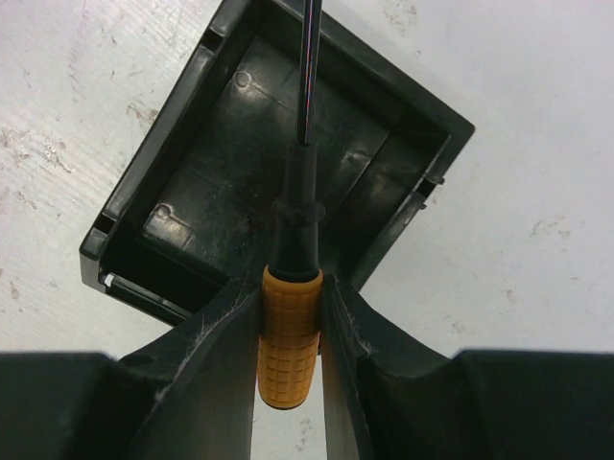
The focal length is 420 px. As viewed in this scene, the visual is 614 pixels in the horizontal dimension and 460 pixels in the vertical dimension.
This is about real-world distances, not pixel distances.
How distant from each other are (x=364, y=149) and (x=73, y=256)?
0.633 feet

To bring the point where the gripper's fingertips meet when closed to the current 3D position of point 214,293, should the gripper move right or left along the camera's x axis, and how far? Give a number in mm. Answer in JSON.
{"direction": "left", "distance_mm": 51}

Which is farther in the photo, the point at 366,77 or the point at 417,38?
the point at 417,38

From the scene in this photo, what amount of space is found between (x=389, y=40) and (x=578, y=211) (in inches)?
7.03

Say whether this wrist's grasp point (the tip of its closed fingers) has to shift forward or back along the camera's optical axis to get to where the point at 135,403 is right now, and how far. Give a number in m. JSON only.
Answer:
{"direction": "back", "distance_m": 0.112}

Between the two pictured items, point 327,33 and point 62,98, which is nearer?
point 327,33

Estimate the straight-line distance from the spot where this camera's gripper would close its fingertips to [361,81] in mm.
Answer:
105

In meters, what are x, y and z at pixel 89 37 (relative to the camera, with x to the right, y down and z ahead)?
(-0.120, -0.106, 0.225)

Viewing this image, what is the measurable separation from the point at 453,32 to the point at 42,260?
287 mm

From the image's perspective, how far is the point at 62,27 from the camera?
0.727 feet

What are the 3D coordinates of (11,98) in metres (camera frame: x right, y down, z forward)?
(-0.166, -0.074, 0.228)

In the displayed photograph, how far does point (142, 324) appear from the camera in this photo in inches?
10.72

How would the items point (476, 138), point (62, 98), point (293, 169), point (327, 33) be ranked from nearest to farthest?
1. point (293, 169)
2. point (327, 33)
3. point (62, 98)
4. point (476, 138)

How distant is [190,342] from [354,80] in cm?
15.6

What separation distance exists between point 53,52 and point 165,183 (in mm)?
93

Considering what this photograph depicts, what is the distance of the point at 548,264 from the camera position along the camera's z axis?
0.301m

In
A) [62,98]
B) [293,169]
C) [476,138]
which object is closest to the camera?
[293,169]

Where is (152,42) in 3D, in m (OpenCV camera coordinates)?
(-0.087, -0.105, 0.230)

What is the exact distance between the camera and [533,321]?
0.312m

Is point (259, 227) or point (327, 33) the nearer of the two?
point (327, 33)

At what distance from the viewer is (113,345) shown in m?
0.274

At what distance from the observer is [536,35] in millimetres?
256

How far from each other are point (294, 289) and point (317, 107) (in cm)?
15.2

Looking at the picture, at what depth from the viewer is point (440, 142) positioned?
191mm

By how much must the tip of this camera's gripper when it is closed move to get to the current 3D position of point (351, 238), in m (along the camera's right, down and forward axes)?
(0.030, -0.014, 0.074)

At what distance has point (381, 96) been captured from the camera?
0.643ft

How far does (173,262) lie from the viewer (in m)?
0.259
